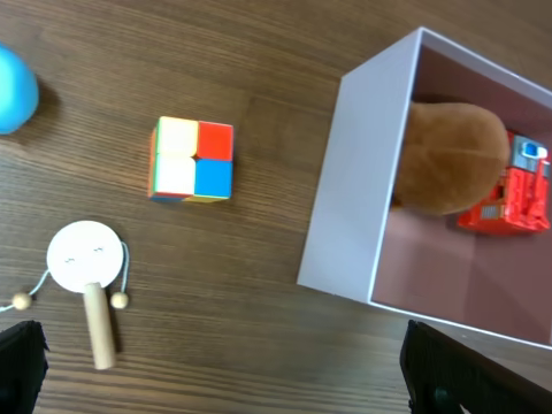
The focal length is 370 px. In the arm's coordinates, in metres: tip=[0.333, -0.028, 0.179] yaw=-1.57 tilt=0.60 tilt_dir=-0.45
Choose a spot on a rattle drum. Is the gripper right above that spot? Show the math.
Rattle drum: at (89, 270)
Going straight down, the gripper lands at: (149, 270)
Offset right in the picture ≈ -0.043 m
Offset up in the picture ≈ 0.001 m
Picture right, in the arm's axes = (cos(yaw), sin(yaw)) = (cos(-1.57), sin(-1.57)) = (0.001, -1.000)
Picture up, in the arm's axes = (-sin(yaw), cos(yaw)) = (1.000, 0.001)
Move = offset right × picture right + offset up × picture up = -0.043 × (0.001, -1.000) + 0.001 × (1.000, 0.001) = (0.001, 0.043) m
New position = tip + move = (0.333, -0.028) + (0.001, 0.043) = (0.334, 0.015) m
Distance to move = √(0.001² + 0.043²) = 0.043 m
Lined up (within 0.02 m)? 0.043 ≥ 0.02, so no
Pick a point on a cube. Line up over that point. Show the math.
Cube: at (192, 159)
Going straight down, the gripper lands at: (149, 270)
Offset right in the picture ≈ 0.021 m
Offset up in the picture ≈ 0.076 m
Picture right, in the arm's axes = (cos(yaw), sin(yaw)) = (cos(-1.57), sin(-1.57)) = (0.001, -1.000)
Picture up, in the arm's axes = (-sin(yaw), cos(yaw)) = (1.000, 0.001)
Move = offset right × picture right + offset up × picture up = 0.021 × (0.001, -1.000) + 0.076 × (1.000, 0.001) = (0.076, -0.021) m
New position = tip + move = (0.333, -0.028) + (0.076, -0.021) = (0.409, -0.049) m
Distance to move = √(0.076² + (-0.021)²) = 0.079 m
Lined up before the move (within 0.02 m)? 0.079 ≥ 0.02, so no
